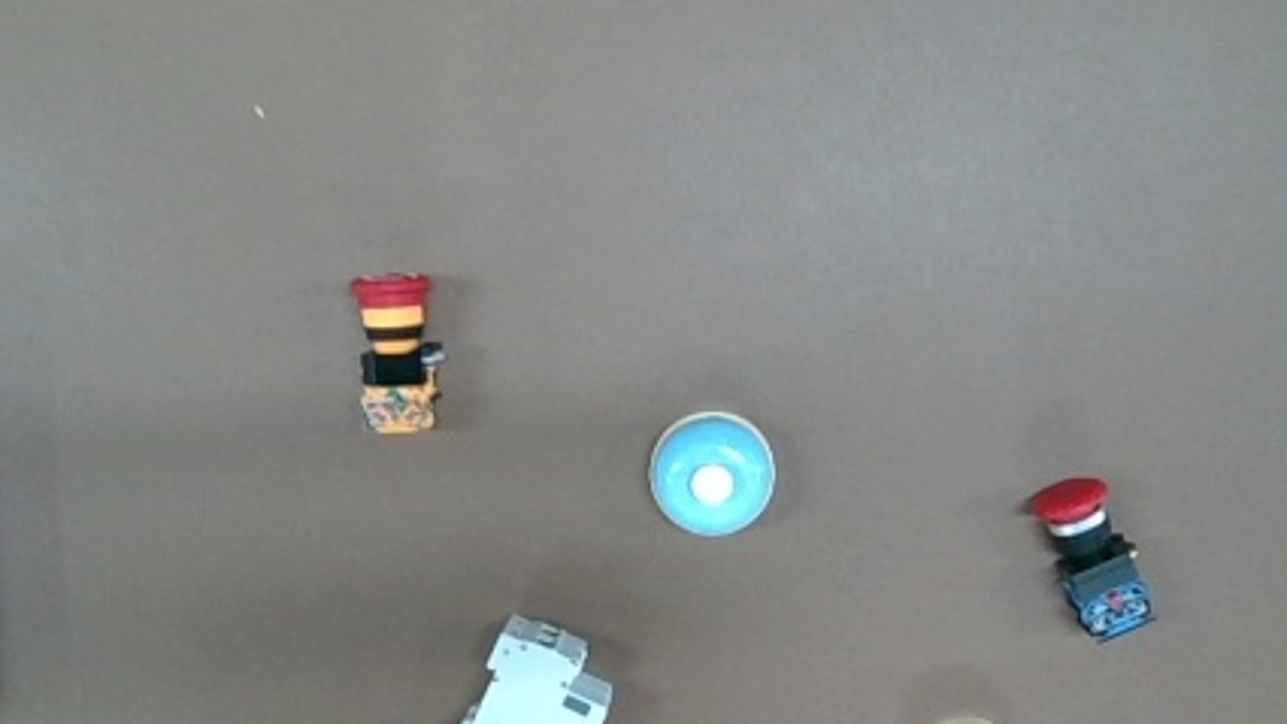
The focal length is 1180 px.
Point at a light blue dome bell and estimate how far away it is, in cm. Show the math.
Location: (710, 461)
Edges: (649, 474), (773, 474)
Apparent span = 773 - 649 = 124 px
Physical span ≈ 6.2 cm
Depth = focal length * physical span / apparent span = 1180 * 6.2 / 124 = 59.0 cm
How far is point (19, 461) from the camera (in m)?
0.614
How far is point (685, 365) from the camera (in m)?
0.602
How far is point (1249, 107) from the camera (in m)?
0.576
